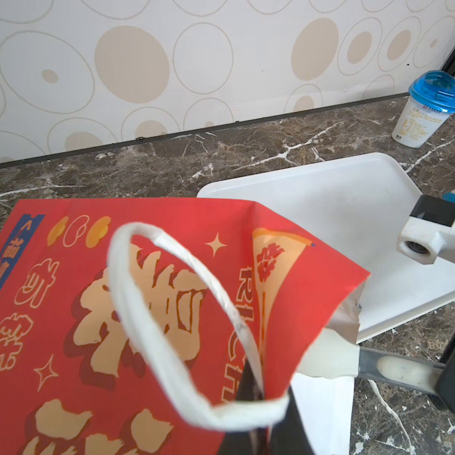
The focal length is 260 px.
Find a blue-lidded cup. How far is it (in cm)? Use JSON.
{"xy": [436, 100], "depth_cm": 45.3}
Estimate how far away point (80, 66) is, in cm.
36.6
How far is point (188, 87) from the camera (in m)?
0.45
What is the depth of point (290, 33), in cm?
46.0
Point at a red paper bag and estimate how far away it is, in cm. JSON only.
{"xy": [35, 380], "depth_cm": 14.7}
